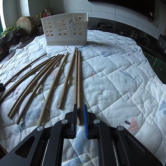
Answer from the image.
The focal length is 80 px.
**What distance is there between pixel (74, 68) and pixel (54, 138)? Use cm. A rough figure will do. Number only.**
18

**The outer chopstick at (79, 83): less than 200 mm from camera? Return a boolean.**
True

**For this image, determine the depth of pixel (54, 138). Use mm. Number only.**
47

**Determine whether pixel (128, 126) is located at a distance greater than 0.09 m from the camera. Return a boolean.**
True

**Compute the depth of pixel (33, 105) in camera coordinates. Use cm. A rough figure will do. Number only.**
13

